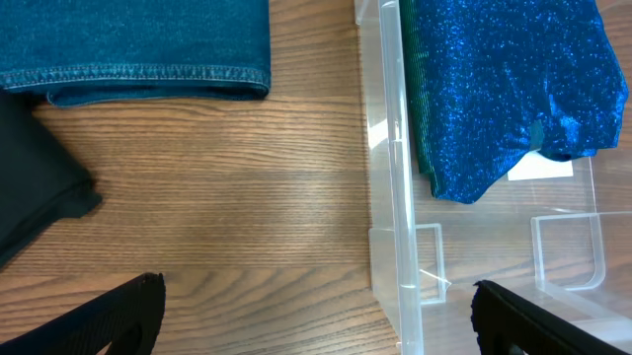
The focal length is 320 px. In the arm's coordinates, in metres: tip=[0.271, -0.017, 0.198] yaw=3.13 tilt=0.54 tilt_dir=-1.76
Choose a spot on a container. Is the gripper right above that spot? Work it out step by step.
Container: at (538, 240)
Where the gripper would land: (292, 231)
Offset right in the image: about 0.252 m
Offset up in the image: about -0.009 m
Image right, in the arm's axes = (cos(yaw), sin(yaw)) = (cos(3.13), sin(3.13)) = (-1.000, 0.012)
Image up, in the arm's axes = (-sin(yaw), cos(yaw)) = (-0.012, -1.000)
Move = offset right * image right + offset up * image up = 0.252 * (-1.000, 0.012) + (-0.009) * (-0.012, -1.000) = (-0.252, 0.012) m
New position = tip + move = (0.271, -0.017) + (-0.252, 0.012) = (0.019, -0.005) m
Length of the move = sqrt((-0.252)^2 + 0.012^2) = 0.252 m
Lined up (within 0.02 m)? 0.252 >= 0.02, so no
